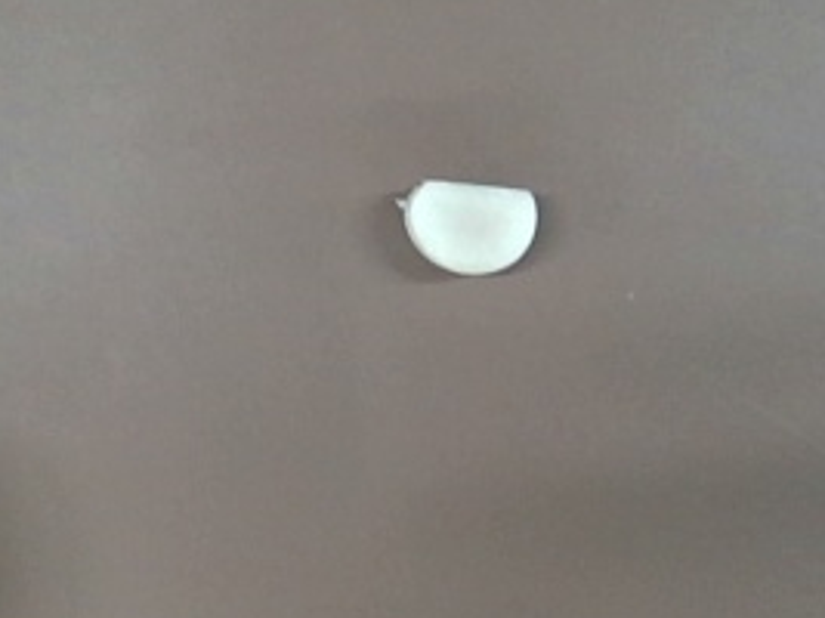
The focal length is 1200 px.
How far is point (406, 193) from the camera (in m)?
0.60
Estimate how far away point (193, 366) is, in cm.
61.0
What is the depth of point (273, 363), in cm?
61.0
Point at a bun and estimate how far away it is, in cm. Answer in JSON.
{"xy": [471, 227], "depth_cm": 58.7}
